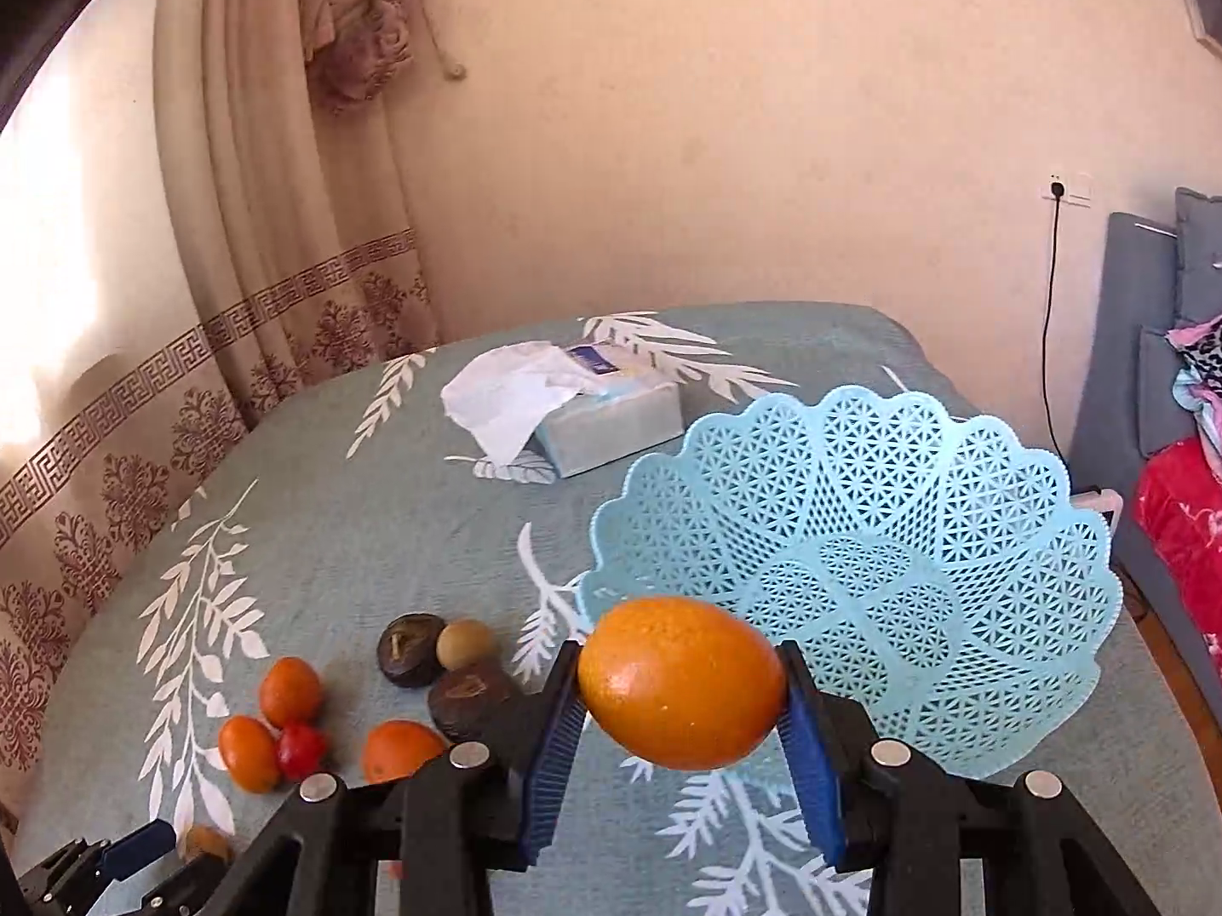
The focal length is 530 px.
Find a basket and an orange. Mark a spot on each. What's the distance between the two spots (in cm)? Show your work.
Basket: pixel (929, 563), depth ≈ 23.6 cm
Orange: pixel (683, 683), depth ≈ 9.8 cm
Offset across the image ≈ 12.4 cm
Depth offset = 23.6 − 9.8 = 13.8 cm
Distance = √(offset across the image² + depth offset²) = √(12.4² + 13.8²) = 18.6 cm
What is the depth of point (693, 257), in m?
1.011
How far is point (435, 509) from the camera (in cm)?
33.2
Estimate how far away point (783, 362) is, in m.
0.420
